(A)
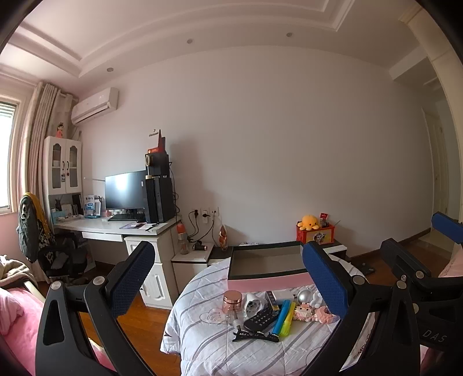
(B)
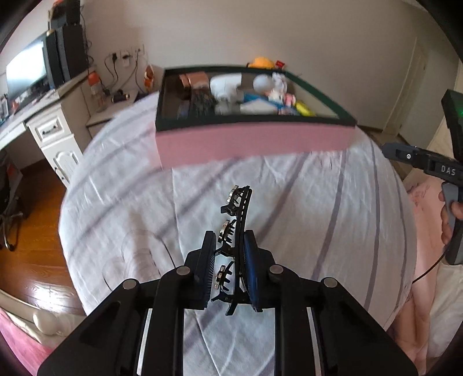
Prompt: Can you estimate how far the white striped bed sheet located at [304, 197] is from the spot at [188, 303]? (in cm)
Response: 16 cm

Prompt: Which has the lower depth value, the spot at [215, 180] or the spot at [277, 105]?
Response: The spot at [215, 180]

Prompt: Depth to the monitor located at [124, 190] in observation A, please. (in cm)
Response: 155 cm

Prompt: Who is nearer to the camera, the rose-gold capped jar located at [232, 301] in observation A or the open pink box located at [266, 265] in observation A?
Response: The rose-gold capped jar

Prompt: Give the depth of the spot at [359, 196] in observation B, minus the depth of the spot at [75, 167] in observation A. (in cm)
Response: -152 cm

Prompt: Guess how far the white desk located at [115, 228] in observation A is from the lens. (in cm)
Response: 122 cm

